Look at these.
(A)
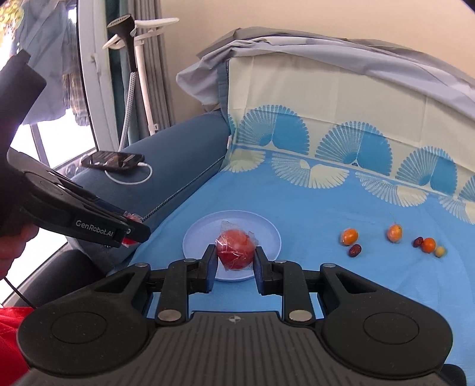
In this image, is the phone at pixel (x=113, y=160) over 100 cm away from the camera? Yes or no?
no
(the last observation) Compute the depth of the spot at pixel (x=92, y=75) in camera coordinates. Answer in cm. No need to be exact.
87
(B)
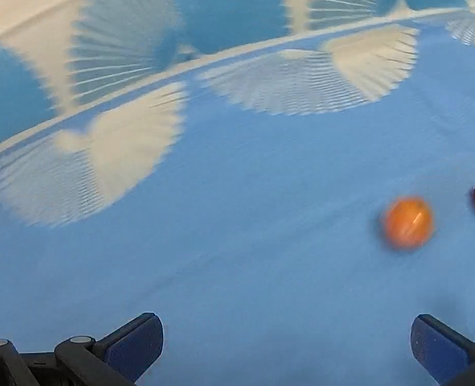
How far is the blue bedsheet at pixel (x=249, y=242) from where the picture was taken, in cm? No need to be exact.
31
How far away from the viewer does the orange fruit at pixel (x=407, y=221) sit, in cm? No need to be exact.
26
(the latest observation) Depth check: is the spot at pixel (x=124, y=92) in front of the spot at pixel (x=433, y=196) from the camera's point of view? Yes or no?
no
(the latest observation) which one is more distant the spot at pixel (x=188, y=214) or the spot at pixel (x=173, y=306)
spot at pixel (x=188, y=214)
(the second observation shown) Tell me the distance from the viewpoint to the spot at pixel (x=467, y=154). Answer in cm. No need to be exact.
31
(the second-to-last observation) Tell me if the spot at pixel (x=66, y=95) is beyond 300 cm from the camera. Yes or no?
no
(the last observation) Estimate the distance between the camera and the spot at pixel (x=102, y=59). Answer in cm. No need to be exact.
42
